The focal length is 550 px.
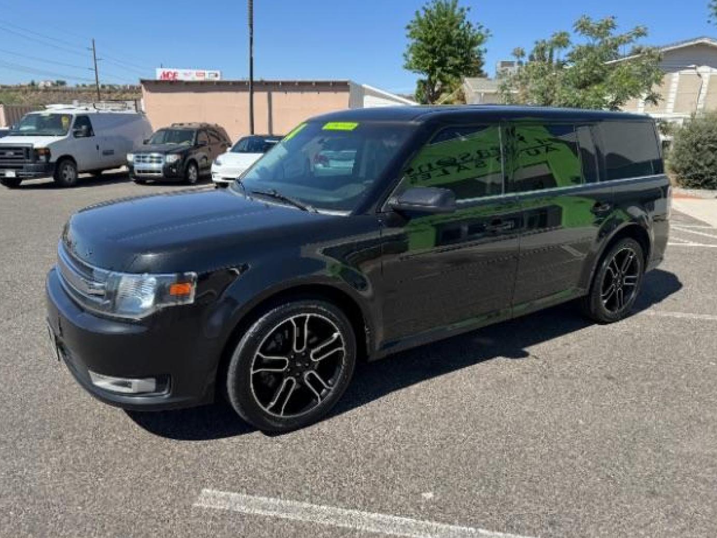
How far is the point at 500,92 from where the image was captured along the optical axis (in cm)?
1870

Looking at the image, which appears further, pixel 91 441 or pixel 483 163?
pixel 483 163

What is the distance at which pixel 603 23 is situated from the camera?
53.3 ft

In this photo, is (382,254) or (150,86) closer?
(382,254)

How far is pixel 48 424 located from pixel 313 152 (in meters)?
2.37

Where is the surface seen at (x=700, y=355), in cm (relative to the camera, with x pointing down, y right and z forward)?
(67, 264, 427)

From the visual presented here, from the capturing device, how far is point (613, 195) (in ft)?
14.9

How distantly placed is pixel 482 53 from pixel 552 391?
114ft

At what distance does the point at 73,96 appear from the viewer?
72.3 metres

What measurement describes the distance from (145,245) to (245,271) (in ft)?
1.64

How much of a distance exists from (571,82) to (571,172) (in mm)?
13802

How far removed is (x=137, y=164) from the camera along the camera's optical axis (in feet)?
50.0

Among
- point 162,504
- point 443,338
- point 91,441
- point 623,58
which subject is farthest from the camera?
point 623,58

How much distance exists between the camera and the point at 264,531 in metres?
2.37

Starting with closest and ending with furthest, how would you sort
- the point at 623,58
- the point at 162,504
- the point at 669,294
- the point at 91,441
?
the point at 162,504 < the point at 91,441 < the point at 669,294 < the point at 623,58

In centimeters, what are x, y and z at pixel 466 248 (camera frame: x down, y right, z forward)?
(-13, 70, 357)

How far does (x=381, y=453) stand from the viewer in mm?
2936

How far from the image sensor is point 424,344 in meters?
3.84

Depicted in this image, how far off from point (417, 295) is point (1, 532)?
93.1 inches

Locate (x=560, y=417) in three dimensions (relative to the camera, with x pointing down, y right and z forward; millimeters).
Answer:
(895, 1215, 3323)

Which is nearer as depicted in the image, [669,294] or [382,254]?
[382,254]

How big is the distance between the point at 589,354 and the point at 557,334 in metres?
0.43

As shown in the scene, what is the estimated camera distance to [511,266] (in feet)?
12.7
